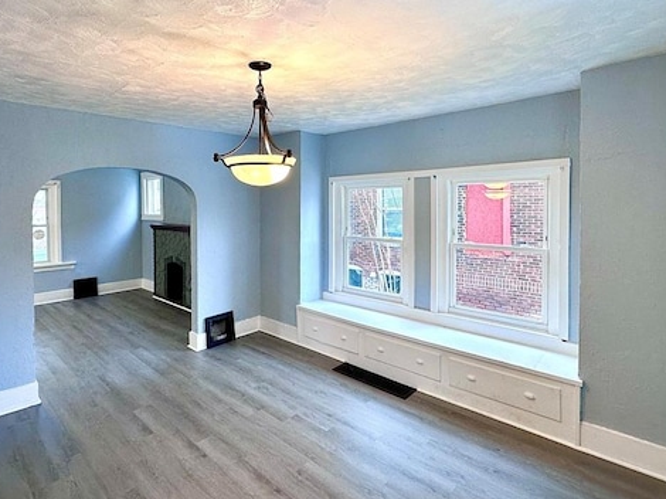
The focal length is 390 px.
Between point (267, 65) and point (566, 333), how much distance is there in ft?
9.96

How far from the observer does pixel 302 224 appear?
452 cm

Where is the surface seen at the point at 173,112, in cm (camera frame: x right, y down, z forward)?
(-147, -126, 331)

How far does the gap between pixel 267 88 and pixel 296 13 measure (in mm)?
1152

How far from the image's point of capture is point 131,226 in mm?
7272

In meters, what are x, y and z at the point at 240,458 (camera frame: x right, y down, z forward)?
(-0.63, 1.36, 2.63)

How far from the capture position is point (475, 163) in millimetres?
3614

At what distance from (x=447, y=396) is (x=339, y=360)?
1160mm

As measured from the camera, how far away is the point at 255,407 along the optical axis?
10.7ft

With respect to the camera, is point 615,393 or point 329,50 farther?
point 615,393

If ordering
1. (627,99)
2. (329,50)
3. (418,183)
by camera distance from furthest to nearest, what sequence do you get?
(418,183) → (627,99) → (329,50)

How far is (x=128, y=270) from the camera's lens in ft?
23.7

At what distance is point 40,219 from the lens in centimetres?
618

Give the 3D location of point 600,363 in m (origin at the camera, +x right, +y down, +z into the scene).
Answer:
(1.72, 0.72, 2.79)

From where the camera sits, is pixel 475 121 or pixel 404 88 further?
pixel 475 121

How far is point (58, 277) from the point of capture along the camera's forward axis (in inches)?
249

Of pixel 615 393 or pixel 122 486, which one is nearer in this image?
pixel 122 486

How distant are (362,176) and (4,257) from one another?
344 cm

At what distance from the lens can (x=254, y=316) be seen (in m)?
5.02

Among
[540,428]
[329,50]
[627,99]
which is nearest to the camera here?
[329,50]

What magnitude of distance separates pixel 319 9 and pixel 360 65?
0.79 meters

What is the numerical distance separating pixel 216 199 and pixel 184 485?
9.49 ft

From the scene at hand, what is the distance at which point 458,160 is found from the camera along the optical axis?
12.2ft
